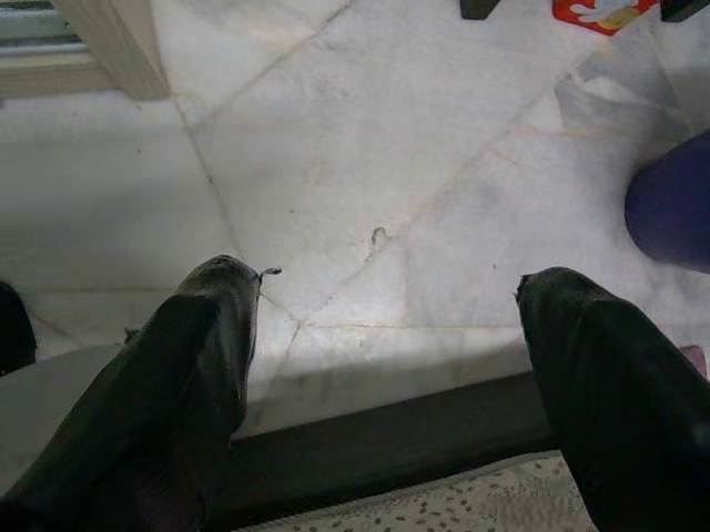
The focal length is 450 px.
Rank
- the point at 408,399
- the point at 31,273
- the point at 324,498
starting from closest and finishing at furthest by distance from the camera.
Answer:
1. the point at 324,498
2. the point at 31,273
3. the point at 408,399

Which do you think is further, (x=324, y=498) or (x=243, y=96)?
(x=243, y=96)

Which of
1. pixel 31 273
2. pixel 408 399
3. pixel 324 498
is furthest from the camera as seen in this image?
pixel 408 399

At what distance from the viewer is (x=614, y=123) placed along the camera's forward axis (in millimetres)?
713

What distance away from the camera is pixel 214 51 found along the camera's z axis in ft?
1.926

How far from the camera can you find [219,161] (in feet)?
1.939

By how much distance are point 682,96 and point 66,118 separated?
91.0 cm

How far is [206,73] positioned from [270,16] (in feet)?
0.381

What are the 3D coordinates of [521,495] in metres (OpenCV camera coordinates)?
(0.149, 0.208, 0.400)

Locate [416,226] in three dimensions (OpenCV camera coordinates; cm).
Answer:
(8.7, -4.9, 63.5)

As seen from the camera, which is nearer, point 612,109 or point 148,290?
point 148,290

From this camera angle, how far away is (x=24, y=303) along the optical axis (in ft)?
1.765

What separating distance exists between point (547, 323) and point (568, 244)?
2.220ft

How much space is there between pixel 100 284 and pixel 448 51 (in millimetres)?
568

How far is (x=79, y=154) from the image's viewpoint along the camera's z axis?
0.554m

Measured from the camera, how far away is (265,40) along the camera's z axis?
1.971ft

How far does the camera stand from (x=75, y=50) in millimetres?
510

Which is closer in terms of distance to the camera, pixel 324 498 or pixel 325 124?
pixel 324 498

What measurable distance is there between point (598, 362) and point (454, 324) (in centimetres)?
59.7

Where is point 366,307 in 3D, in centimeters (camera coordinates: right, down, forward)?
(1.7, 6.3, 62.0)

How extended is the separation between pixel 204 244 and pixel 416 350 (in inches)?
12.73

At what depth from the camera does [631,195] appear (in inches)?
26.26

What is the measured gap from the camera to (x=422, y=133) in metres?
0.646
